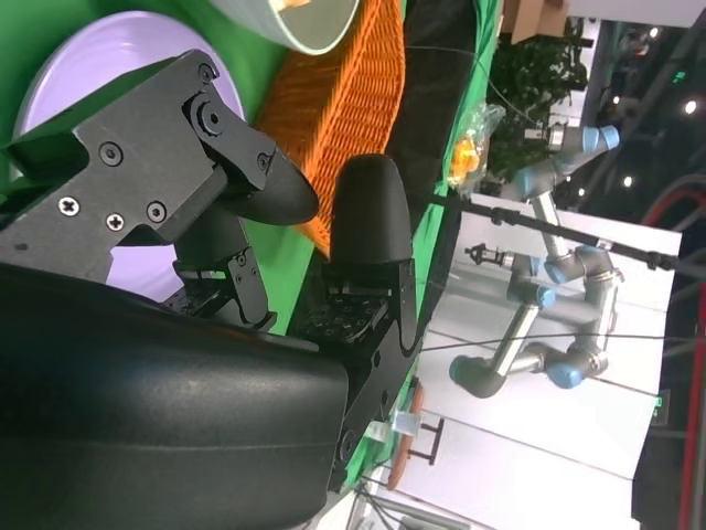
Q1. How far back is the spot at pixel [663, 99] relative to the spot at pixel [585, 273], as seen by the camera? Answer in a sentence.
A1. The offset in depth of the spot at pixel [663, 99] relative to the spot at pixel [585, 273] is 2.64 m.

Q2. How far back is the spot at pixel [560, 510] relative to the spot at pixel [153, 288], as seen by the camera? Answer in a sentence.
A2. The offset in depth of the spot at pixel [560, 510] relative to the spot at pixel [153, 288] is 1.40 m.

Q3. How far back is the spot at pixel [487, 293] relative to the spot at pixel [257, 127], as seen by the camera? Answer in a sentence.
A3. The offset in depth of the spot at pixel [487, 293] relative to the spot at pixel [257, 127] is 1.58 m.

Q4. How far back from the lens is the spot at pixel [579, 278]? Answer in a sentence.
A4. From the lens, the spot at pixel [579, 278] is about 1.75 m away.

